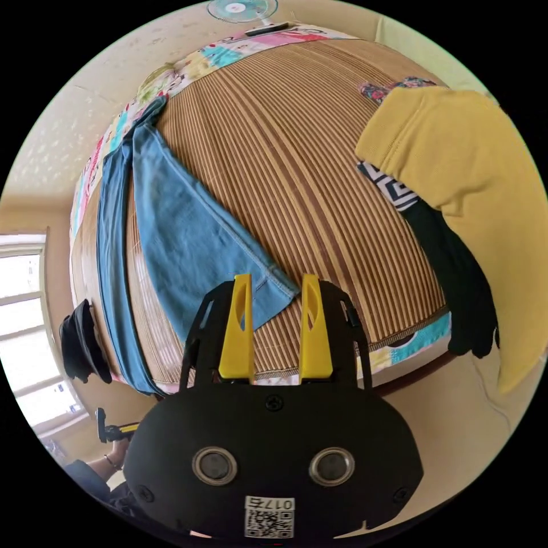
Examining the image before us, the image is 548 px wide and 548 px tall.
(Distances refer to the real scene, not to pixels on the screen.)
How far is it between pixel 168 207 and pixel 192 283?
14.8 centimetres

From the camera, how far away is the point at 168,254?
23.4 centimetres

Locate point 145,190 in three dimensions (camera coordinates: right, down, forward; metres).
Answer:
(-0.276, -0.193, 0.244)

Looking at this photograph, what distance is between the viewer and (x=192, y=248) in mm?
222

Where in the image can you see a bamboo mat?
(320, 171)

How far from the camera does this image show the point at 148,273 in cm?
26.0

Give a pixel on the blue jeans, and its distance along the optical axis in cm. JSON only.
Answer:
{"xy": [183, 228], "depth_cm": 22.5}

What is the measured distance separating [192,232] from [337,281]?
21.9cm

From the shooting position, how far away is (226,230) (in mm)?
204

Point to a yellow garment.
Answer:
[457, 171]

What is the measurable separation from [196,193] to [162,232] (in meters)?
0.091

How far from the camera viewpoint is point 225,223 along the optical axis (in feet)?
0.671

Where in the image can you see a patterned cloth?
(394, 191)

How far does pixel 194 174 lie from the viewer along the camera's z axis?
0.223 meters

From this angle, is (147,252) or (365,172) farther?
(147,252)

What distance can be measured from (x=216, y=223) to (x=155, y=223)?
5.47 inches

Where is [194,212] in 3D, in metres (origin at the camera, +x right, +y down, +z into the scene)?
(-0.125, -0.107, 0.219)

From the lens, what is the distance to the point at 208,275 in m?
0.217

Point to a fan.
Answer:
(242, 8)

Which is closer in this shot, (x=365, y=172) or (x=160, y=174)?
(x=365, y=172)

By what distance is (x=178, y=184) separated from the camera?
22.4cm
